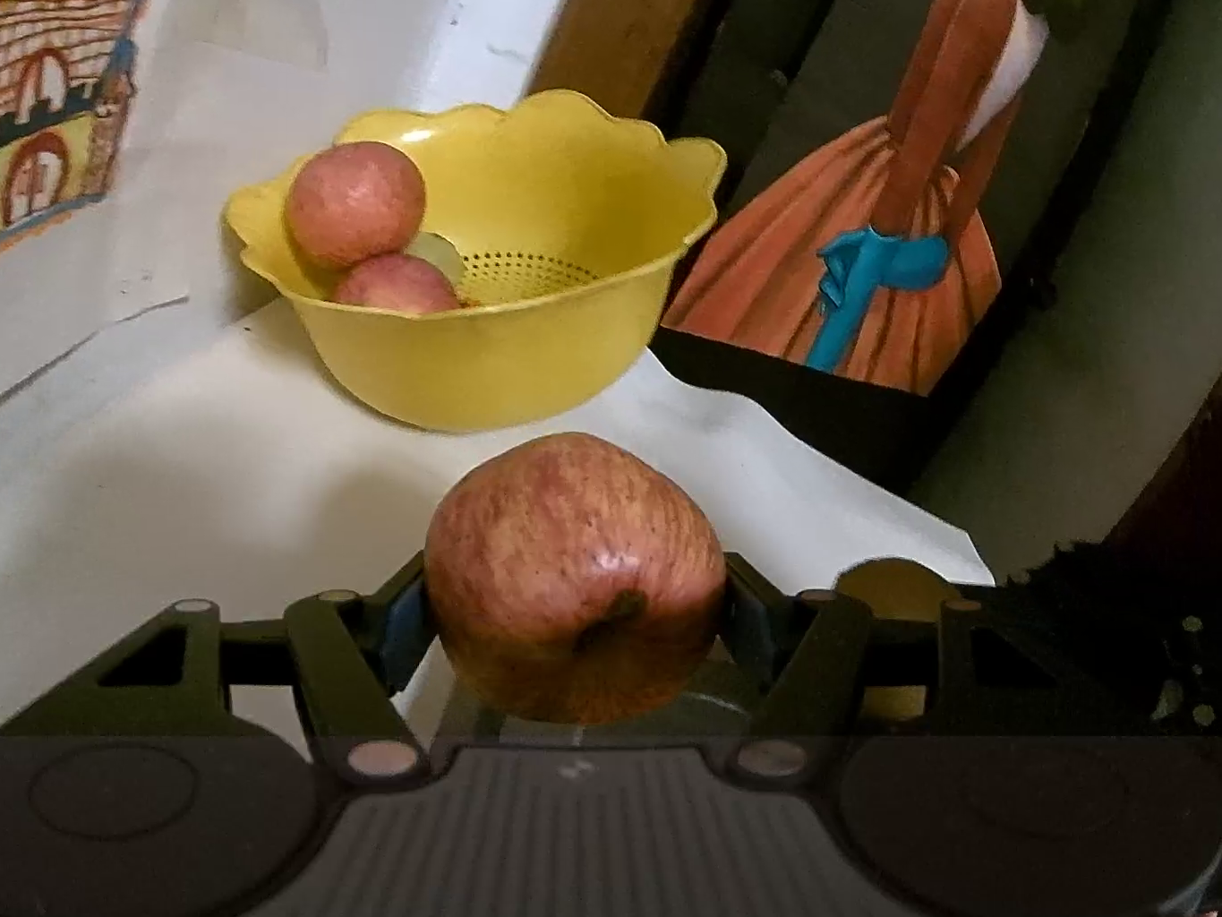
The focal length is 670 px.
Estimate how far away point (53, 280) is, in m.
0.169
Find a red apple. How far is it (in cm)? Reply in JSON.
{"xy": [574, 573], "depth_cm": 11.5}
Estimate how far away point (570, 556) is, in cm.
11.6
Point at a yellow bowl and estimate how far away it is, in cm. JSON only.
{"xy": [569, 209], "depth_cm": 35.7}
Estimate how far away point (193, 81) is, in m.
0.195
